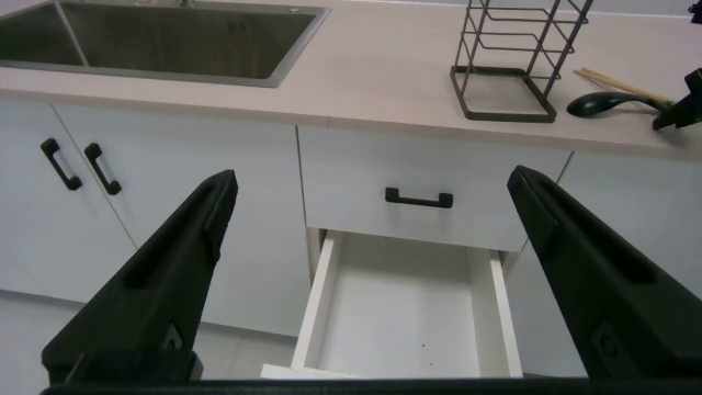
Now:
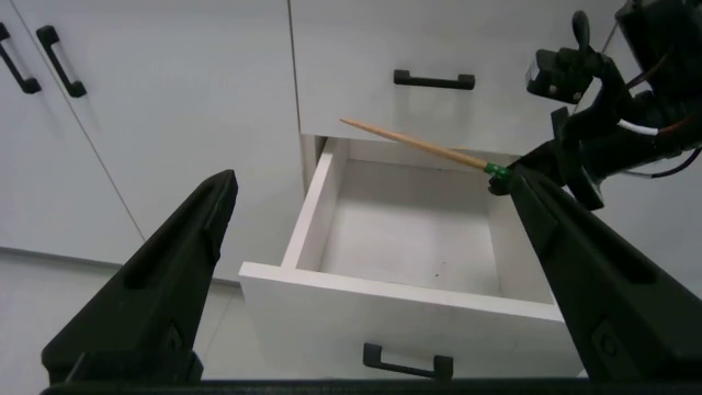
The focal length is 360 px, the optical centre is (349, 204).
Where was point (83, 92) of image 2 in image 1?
[119, 189]
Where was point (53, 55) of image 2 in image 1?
[96, 164]
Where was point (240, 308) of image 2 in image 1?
[251, 354]
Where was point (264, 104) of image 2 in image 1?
[276, 206]
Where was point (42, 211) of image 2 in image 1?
[75, 270]
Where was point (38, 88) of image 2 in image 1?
[80, 184]
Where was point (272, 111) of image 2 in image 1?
[283, 210]
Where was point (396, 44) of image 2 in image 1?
[388, 171]
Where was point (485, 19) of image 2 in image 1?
[461, 157]
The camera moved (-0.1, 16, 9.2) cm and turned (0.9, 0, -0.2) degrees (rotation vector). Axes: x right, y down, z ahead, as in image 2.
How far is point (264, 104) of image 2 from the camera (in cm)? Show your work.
In image 1: (276, 206)
Lens distortion: small
Without the rotation = (276, 206) rotated by (-0.9, 0, 0.2) degrees = (276, 211)
Disparity in y = 211 − 104 = 107 px
Pixels from centre = 211 − 204 = 7 px
Depth = (focal length × move down − pixels from centre × move ahead) ÷ disparity = (360 × 16 − 7 × 9.2) ÷ 107 = (5760 − 64.4) ÷ 107 = 5695.6 ÷ 107 = 53.2 cm
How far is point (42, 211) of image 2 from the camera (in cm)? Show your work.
In image 1: (75, 270)
Lens distortion: small
Without the rotation = (75, 270) rotated by (-0.9, 0, 0.2) degrees = (74, 275)
Disparity in y = 275 − 211 = 64 px
Pixels from centre = 275 − 204 = 71 px
Depth = (focal length × move down − pixels from centre × move ahead) ÷ disparity = (360 × 16 − 71 × 9.2) ÷ 64 = (5760 − 653.2) ÷ 64 = 5106.8 ÷ 64 = 79.8 cm
